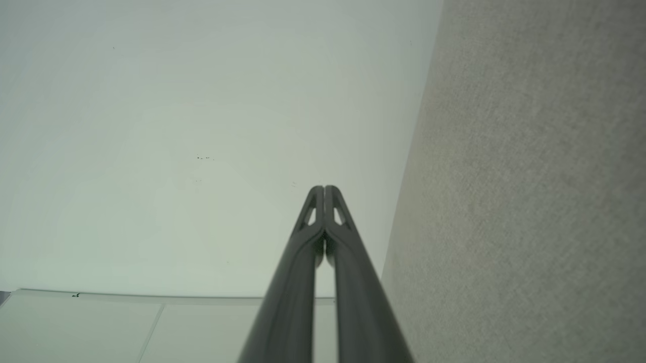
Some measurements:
In the depth comparison of point (x=239, y=295) and point (x=427, y=347), the closer one is point (x=427, y=347).
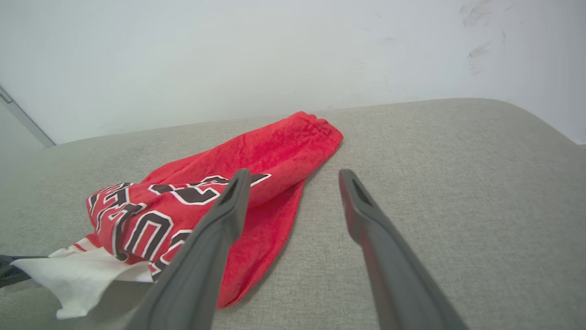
In the depth comparison of point (x=524, y=259) and point (x=105, y=68), the closer one is point (x=524, y=259).
